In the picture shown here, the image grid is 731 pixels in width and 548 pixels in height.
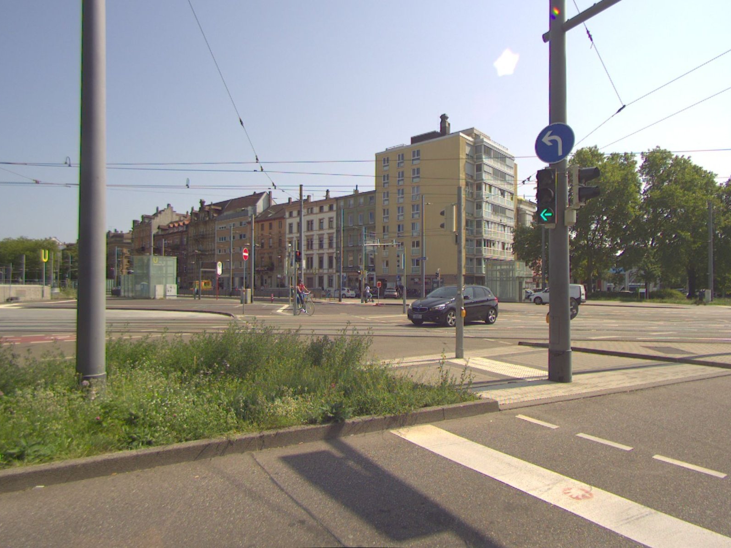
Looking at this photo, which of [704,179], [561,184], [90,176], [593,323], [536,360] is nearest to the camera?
[90,176]

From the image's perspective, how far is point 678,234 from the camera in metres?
55.5

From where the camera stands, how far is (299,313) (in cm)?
2105

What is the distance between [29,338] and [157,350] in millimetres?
7221

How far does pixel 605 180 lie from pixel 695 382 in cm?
5429

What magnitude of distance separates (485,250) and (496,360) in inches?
2453

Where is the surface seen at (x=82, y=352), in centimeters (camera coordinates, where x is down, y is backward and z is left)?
(83, -485, 310)

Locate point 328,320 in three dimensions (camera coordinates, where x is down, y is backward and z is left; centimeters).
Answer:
(176, -1766, 146)

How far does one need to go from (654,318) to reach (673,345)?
11587 millimetres

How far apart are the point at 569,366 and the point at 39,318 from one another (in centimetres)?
1915

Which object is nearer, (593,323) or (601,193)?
(593,323)

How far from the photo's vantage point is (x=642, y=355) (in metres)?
9.35

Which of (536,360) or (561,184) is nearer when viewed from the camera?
(561,184)

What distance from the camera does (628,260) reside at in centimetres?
6081

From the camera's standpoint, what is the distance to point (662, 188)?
5763 centimetres

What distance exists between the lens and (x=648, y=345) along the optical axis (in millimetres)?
10098

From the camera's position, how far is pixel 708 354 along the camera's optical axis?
29.2 ft

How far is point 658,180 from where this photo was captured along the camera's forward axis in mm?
60227

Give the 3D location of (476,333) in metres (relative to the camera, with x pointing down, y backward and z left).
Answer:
(1.72, -13.49, -3.31)

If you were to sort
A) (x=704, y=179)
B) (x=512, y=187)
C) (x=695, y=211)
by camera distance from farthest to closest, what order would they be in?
(x=512, y=187), (x=704, y=179), (x=695, y=211)

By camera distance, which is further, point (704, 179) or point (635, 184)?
point (704, 179)

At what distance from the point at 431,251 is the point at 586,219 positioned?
20.9 m

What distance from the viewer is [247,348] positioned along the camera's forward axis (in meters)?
6.20
